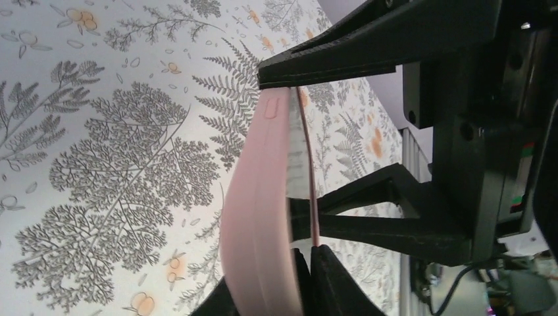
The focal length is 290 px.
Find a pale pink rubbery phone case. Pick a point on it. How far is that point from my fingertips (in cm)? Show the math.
Where the fingertips would meet: pixel (285, 260), depth: about 9.5 cm
Pale pink rubbery phone case: pixel (256, 210), depth: about 6.1 cm
Forward = object depth - fingertip depth = 6.1 - 9.5 = -3.4 cm
Right of the fingertips: about -0.7 cm
Down from the fingertips: about -2.3 cm
Distance = sqrt(forward^2 + right^2 + down^2) = sqrt((-3.4)^2 + (-0.7)^2 + (-2.3)^2) = 4.2 cm
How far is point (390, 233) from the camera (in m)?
0.13
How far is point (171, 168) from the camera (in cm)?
21.5
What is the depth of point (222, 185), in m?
0.25
